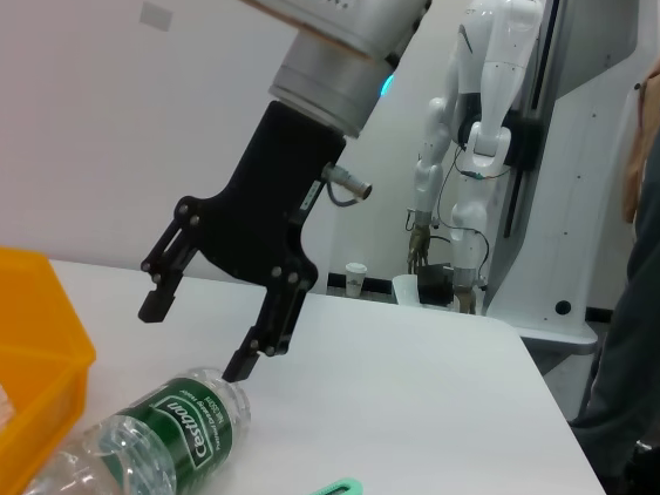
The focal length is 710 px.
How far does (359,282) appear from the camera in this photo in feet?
8.915

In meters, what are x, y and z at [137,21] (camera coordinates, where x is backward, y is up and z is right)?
(-0.697, 0.222, -0.188)

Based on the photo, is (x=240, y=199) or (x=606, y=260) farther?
(x=606, y=260)

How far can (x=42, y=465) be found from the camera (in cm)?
38.7

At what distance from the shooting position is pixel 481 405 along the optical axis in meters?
0.570

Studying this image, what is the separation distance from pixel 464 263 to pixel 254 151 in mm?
1499

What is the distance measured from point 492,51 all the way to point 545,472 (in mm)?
1438

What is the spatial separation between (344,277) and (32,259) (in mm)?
2306

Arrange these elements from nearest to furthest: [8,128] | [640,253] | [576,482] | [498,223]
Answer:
[576,482] < [8,128] < [640,253] < [498,223]

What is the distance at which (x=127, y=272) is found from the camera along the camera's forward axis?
29.14 inches

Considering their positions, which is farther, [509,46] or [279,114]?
[509,46]

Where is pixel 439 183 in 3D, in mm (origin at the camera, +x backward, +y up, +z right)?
(-2300, 205, 349)

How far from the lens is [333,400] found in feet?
1.789

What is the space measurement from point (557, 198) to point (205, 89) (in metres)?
1.399

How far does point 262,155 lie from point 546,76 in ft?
5.357

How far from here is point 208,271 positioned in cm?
77.0

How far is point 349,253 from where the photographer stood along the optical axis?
105.45 inches

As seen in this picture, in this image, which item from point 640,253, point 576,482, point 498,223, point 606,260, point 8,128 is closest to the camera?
point 576,482

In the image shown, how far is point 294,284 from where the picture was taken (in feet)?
1.288

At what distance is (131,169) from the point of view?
2.420 ft

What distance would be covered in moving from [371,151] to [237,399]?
218.6cm

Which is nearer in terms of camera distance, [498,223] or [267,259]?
[267,259]

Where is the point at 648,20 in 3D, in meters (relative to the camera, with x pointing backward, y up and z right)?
(-1.782, 0.556, 0.778)
